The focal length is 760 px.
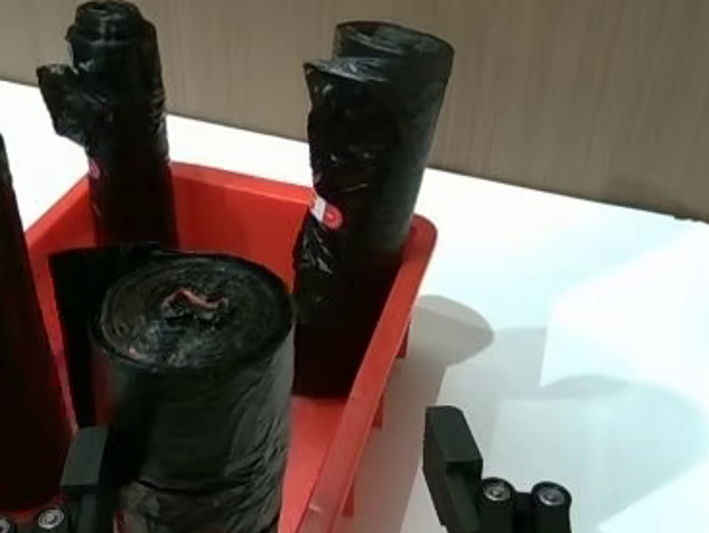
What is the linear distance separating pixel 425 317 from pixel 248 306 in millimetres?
274

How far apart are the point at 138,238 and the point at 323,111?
12.4cm

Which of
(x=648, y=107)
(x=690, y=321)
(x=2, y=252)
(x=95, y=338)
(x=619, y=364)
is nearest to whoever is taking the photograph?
(x=95, y=338)

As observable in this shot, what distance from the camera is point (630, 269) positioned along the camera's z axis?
456mm

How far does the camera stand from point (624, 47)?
1.509ft

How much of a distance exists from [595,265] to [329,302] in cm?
19.2

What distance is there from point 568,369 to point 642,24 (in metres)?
0.207

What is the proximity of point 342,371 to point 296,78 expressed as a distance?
0.256 meters

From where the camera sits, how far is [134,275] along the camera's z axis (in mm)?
149

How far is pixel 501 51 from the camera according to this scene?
481 millimetres

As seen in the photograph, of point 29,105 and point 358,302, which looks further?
point 29,105

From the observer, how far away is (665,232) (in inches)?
19.29

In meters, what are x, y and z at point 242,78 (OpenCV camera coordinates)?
(-0.082, -0.138, 0.544)

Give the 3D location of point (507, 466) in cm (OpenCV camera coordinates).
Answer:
(6.4, 8.5, 34.6)

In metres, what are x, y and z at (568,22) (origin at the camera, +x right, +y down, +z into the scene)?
(0.126, -0.145, 0.459)

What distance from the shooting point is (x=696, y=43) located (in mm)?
448

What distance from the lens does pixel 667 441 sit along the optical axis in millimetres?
358

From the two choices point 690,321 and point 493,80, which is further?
point 493,80

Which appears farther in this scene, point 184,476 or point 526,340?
point 526,340

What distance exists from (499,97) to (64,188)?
0.293 m

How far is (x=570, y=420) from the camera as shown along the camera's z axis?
367mm

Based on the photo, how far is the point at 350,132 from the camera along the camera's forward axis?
0.975ft

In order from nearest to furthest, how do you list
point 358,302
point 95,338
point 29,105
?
1. point 95,338
2. point 358,302
3. point 29,105
